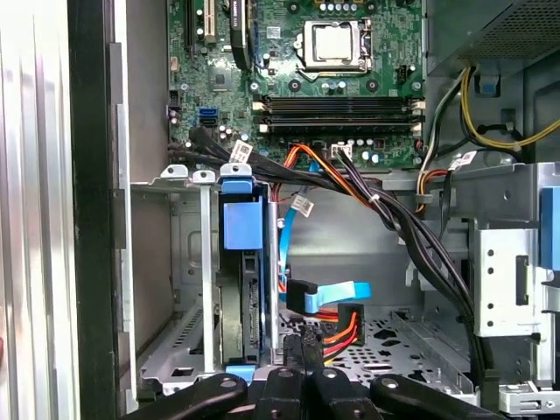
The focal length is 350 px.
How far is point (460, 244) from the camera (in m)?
0.34
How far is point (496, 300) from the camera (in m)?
0.19
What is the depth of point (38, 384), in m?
0.35
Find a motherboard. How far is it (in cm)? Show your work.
Location: (318, 73)
Opposite edges: (169, 84), (422, 84)
Span in pixels = 422 - 169 = 253 px
True span ≈ 24.3 cm
Depth = focal length * true span / span in pixels = 350 * 24.3 / 253 = 33.6 cm
